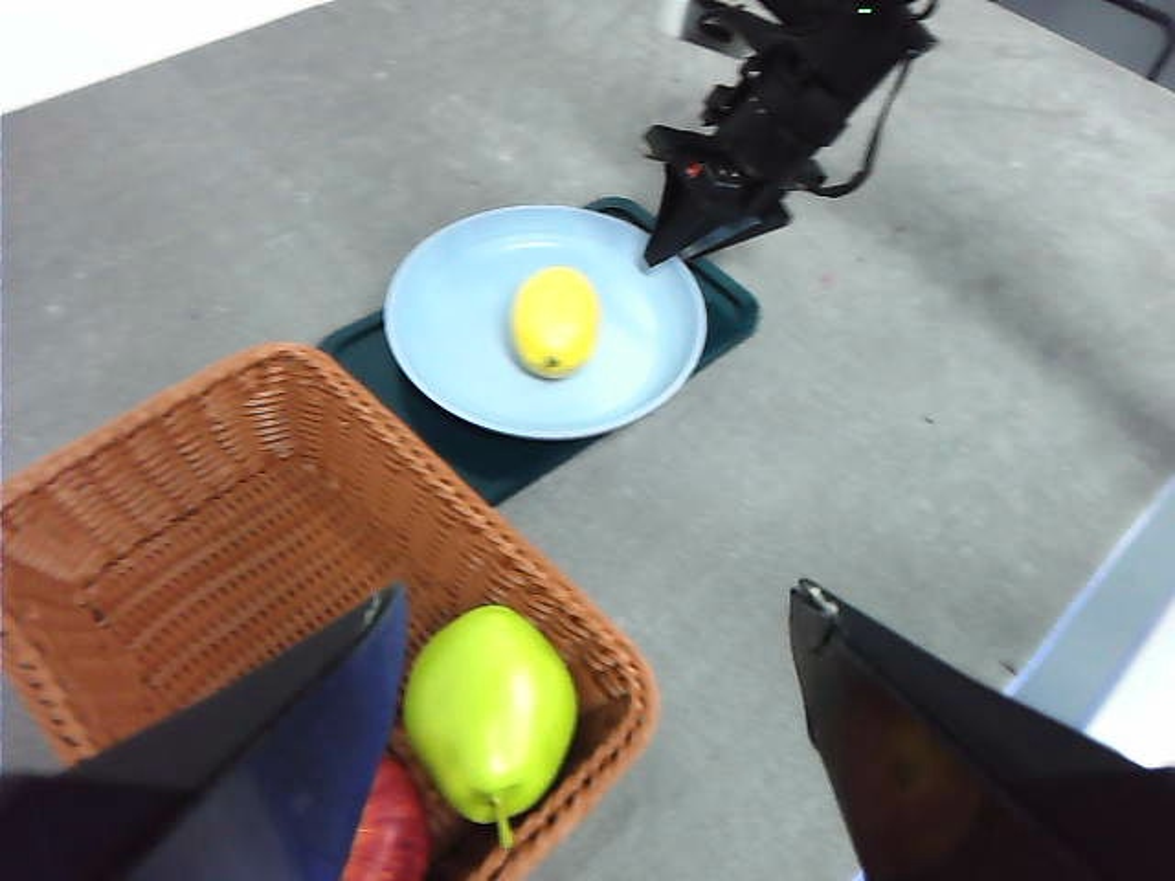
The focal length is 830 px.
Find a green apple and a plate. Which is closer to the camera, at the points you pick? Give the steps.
Green apple: pixel (491, 689), depth ≈ 33.0 cm
Plate: pixel (450, 292), depth ≈ 55.4 cm
Compare the depths: 33.0 < 55.4
Answer: green apple
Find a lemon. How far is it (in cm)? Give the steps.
Position in the image: (557, 301)
Opposite edges: (555, 267), (555, 377)
Size in the image = 377 - 267 = 110 px
Actual size ≈ 6.8 cm
Distance = focal length × actual size / size in the image = 830 × 6.8 / 110 = 51.3 cm
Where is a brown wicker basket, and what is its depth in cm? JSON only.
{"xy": [193, 536], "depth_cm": 44.2}
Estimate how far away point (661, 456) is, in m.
0.51
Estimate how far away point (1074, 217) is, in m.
0.68
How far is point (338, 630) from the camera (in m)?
0.11
